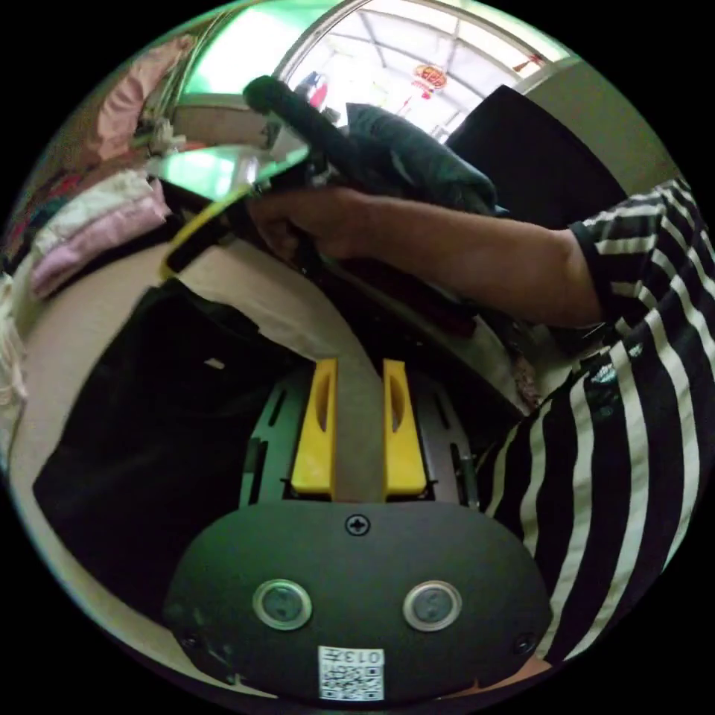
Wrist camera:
The distance between the lens and point (x=316, y=354) is 25 cm.
The camera's distance to point (x=363, y=353) comes out to 30 cm.
The camera's distance to point (x=367, y=379) comes out to 28 cm.
Measured in 3D, the distance from point (x=363, y=353) to point (x=316, y=354) is 7 cm.
